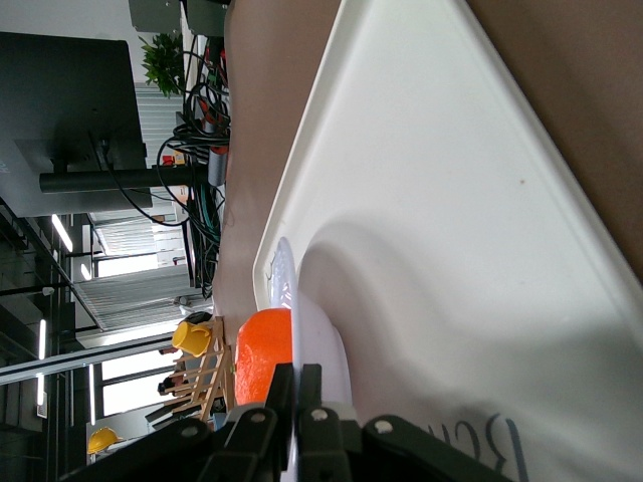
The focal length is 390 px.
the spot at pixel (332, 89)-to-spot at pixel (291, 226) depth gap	0.109 metres
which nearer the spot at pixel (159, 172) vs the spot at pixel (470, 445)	The spot at pixel (470, 445)
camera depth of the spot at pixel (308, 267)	0.295 metres
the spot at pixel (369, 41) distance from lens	0.177 metres
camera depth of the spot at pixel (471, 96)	0.124 metres
